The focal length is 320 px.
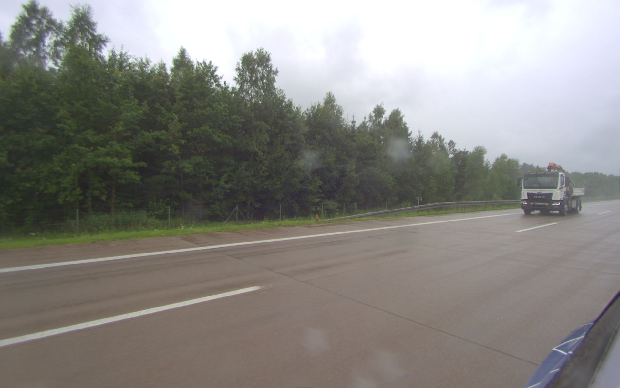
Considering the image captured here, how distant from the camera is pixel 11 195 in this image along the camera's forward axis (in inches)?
776

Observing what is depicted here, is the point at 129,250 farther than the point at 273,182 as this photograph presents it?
No

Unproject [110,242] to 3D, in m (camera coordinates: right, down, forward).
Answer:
(-5.69, 1.45, 9.34)

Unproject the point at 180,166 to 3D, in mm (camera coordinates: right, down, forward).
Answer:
(-10501, -1911, 26852)

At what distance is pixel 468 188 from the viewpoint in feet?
204

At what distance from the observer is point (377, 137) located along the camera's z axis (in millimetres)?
46204

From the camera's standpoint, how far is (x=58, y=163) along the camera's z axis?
1935 cm

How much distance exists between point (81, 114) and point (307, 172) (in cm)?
1745

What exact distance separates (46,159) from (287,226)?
17.6 m

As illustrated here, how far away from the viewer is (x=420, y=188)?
154ft

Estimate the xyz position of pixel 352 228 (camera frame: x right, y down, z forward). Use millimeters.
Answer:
(1845, 1450, 12588)

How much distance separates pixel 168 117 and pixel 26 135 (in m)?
8.94

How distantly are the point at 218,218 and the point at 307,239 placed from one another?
64.8 ft

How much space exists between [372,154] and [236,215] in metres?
19.3

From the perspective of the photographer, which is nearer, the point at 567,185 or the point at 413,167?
the point at 567,185

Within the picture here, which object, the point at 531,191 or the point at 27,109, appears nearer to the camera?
the point at 27,109

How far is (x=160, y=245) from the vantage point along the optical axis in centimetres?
870

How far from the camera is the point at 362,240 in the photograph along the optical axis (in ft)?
32.0

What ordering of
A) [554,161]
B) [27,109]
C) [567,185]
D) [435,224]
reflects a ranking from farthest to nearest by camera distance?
1. [554,161]
2. [567,185]
3. [27,109]
4. [435,224]

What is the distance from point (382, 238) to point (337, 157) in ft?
93.4

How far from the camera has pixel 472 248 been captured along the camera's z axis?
8.39m

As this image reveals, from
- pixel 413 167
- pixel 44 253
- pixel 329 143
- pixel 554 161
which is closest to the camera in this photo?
pixel 44 253

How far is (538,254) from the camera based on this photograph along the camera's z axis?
299 inches
